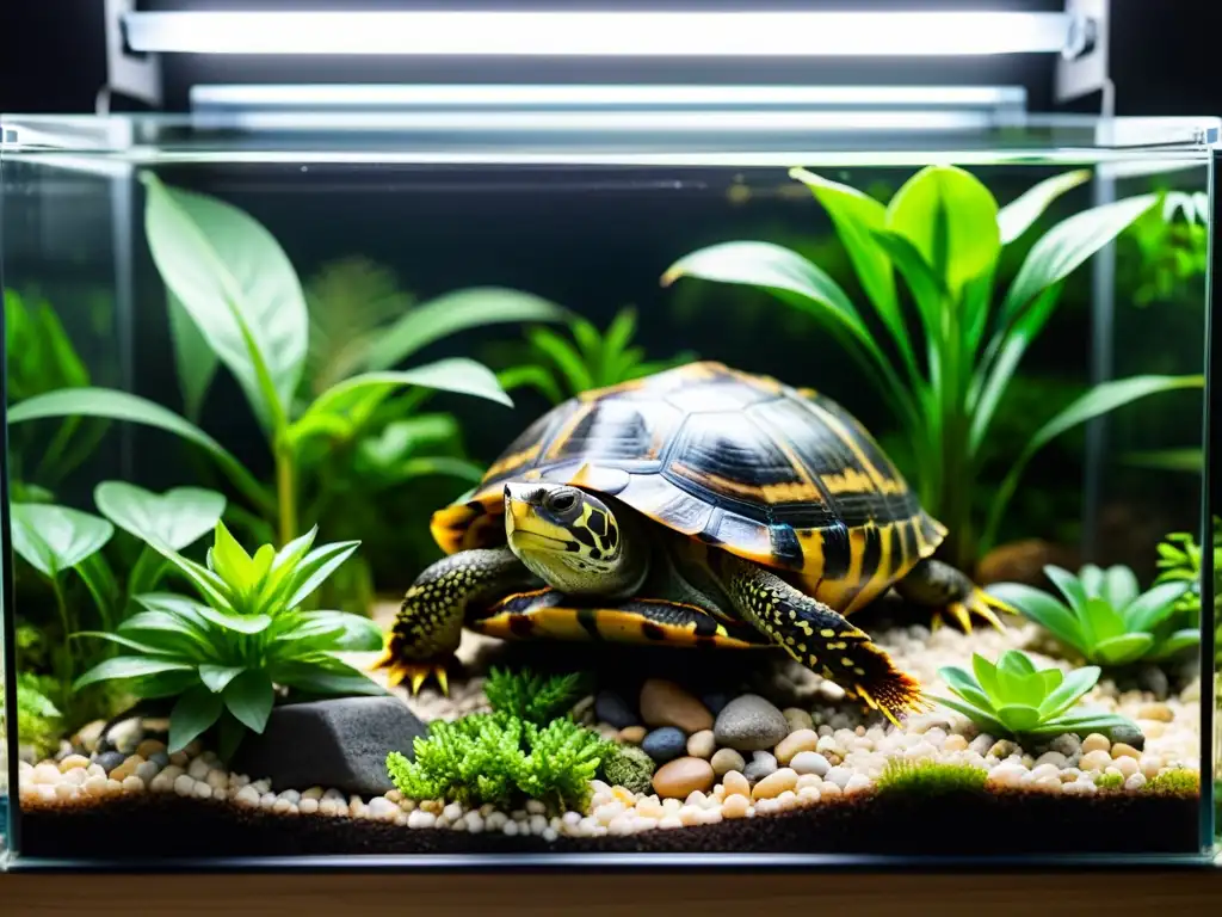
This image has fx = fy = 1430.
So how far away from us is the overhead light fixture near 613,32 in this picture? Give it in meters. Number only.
0.653
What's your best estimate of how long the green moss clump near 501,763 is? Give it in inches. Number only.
3.0
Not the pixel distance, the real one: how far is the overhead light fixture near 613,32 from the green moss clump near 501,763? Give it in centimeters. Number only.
33.9
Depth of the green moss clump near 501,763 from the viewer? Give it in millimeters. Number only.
503
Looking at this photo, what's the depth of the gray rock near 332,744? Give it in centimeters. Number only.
52.6
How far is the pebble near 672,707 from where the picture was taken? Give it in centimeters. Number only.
56.0
